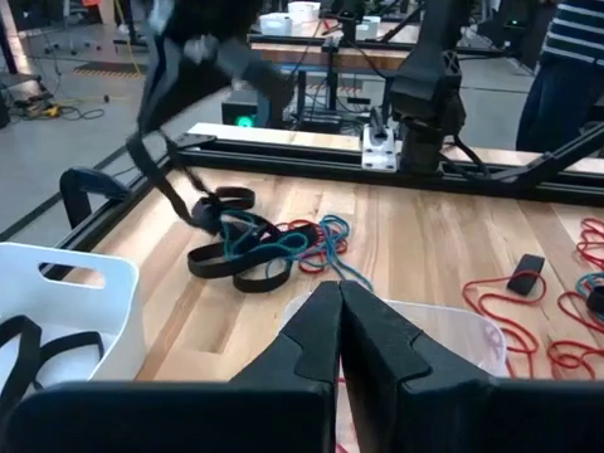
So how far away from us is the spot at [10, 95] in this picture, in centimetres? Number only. 351.0
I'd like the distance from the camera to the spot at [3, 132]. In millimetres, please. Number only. 3028
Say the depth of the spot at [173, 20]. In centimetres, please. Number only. 30.0
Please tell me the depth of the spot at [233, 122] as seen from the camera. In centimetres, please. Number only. 217.0
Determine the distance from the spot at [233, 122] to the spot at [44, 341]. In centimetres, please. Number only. 196.2
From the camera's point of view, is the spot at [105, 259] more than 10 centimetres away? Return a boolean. true
